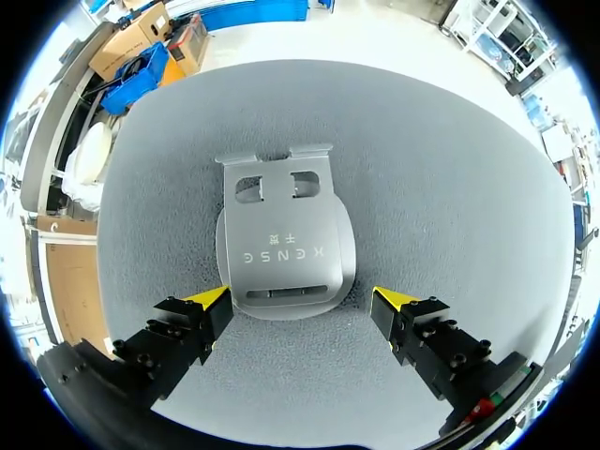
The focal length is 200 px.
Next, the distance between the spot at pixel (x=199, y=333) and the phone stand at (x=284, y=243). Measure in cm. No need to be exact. I'd say 6 cm.
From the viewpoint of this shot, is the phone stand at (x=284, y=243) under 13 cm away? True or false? true
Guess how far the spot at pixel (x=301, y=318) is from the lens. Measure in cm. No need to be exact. The camera is 11 cm from the spot at pixel (x=301, y=318).
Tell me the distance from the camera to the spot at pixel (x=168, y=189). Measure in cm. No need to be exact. 12 cm.
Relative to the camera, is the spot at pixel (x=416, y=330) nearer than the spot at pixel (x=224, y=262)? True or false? true
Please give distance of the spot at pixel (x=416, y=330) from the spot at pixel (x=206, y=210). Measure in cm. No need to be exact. Somewhere around 13 cm.
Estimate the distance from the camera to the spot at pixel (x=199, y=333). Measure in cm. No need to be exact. Maybe 6 cm.
